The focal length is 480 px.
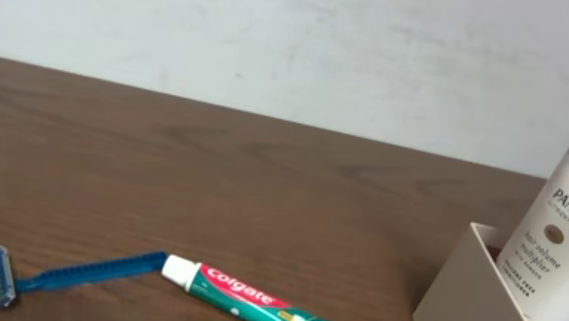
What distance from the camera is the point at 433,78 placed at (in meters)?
0.621

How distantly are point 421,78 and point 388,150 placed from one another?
9.7cm

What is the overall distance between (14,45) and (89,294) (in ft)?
1.315

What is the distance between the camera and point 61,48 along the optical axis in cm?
56.8

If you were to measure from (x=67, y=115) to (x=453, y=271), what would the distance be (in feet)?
1.301

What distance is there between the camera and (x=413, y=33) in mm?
592

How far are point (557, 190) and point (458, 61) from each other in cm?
37.2

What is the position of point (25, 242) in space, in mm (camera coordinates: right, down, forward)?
(-182, 58, 321)

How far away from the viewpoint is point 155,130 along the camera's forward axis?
516 mm

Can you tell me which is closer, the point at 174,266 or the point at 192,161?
the point at 174,266

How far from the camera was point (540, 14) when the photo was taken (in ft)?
1.946

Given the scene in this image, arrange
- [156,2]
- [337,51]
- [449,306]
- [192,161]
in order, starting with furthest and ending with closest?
[337,51] → [156,2] → [192,161] → [449,306]

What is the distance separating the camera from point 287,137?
0.592 metres

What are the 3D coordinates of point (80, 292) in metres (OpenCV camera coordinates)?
(-0.133, 0.085, 0.298)

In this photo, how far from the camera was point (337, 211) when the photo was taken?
18.78 inches

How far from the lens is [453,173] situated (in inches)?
25.03

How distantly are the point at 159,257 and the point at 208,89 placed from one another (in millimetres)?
311

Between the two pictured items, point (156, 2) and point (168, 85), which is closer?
point (156, 2)

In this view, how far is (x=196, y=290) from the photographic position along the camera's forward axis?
315 mm

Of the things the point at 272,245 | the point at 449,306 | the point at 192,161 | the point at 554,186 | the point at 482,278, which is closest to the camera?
the point at 554,186

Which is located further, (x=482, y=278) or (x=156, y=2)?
(x=156, y=2)

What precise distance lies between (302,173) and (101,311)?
281mm

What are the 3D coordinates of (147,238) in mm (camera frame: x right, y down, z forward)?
(-106, 60, 362)
